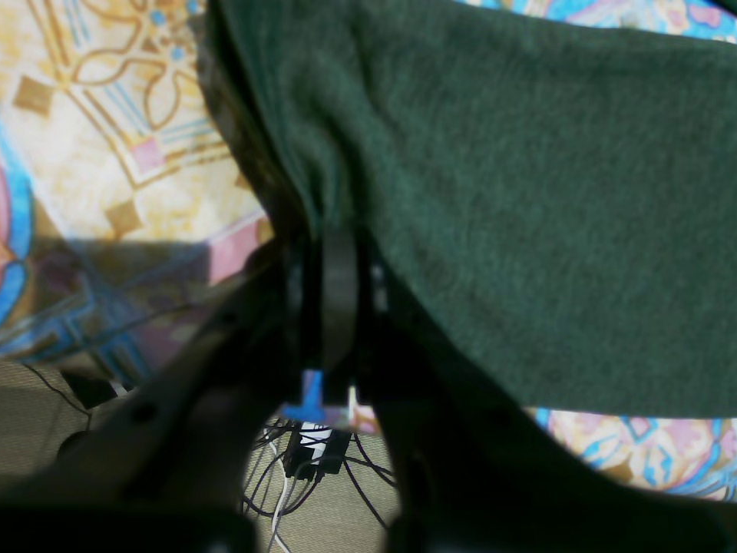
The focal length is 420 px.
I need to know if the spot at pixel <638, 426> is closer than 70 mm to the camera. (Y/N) N
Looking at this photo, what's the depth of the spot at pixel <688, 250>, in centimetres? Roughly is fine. Somewhere near 16 cm.
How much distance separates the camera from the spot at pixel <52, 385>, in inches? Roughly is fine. Somewhere near 28 in.
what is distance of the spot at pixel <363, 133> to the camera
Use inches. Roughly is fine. The depth is 4 in.
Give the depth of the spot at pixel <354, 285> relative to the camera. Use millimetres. I'd estimate 94 mm.
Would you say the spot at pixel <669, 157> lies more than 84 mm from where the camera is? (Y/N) Y
